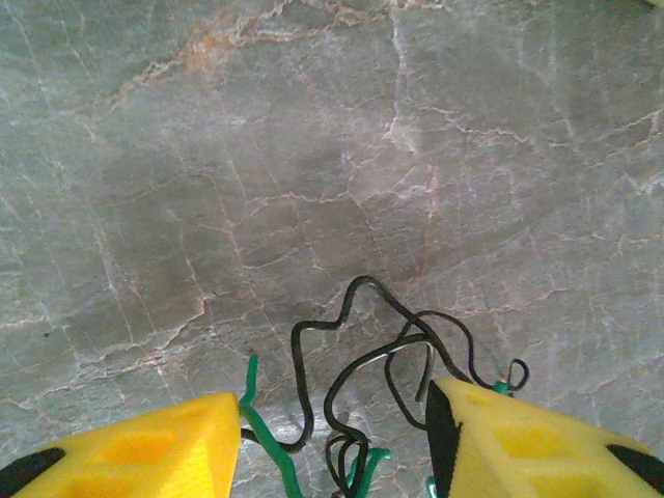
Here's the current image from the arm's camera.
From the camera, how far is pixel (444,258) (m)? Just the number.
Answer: 0.154
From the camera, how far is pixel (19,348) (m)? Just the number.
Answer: 0.108
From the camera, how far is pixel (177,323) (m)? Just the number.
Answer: 0.122
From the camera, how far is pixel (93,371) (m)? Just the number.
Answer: 0.115
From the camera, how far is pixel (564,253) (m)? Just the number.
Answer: 0.176
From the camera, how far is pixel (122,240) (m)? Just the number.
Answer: 0.113
